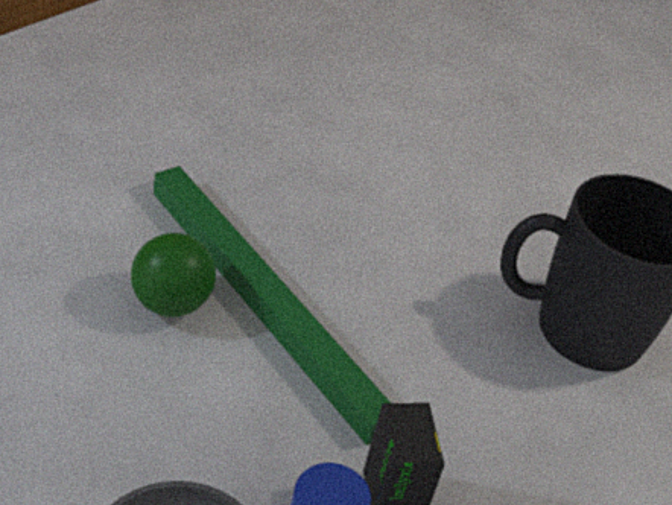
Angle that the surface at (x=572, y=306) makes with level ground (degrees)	86
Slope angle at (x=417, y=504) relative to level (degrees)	90
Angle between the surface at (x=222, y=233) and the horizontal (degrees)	0
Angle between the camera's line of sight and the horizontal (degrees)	42
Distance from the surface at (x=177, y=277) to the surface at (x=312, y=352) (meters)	0.083
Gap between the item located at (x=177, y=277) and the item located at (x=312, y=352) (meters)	0.015
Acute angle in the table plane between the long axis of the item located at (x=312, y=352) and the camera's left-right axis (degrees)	53
